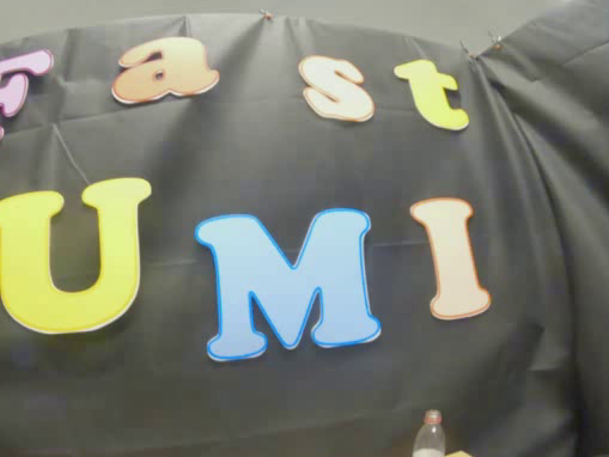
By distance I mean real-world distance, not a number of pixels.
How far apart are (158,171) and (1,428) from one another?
0.760m

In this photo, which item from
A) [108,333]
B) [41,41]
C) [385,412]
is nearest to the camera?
[108,333]

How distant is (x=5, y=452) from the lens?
50.2 centimetres

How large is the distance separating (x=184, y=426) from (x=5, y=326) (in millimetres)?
460

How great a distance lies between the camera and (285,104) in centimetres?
97.6

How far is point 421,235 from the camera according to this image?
3.101 ft

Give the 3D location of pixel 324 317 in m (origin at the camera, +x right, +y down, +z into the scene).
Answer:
(0.047, 0.213, 0.796)

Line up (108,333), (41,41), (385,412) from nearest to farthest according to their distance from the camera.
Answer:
(108,333) < (385,412) < (41,41)

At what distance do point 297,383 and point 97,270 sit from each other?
50.3 centimetres

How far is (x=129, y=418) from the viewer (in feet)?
2.039

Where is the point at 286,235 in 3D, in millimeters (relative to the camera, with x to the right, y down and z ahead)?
(-39, 16, 846)

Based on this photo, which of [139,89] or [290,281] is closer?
[290,281]

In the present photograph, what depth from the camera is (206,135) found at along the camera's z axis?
2.880 ft

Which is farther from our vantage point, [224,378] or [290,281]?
[290,281]

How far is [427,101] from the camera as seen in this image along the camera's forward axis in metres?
1.148

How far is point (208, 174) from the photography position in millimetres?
844

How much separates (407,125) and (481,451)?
3.504ft

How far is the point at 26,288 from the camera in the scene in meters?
0.623

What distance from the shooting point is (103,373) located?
0.631 meters

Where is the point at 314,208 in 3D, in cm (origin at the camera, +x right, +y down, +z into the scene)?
(2.3, -5.2, 88.6)

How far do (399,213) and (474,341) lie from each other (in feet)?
1.358

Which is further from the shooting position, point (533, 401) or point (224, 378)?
point (533, 401)

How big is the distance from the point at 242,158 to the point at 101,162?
12.90 inches
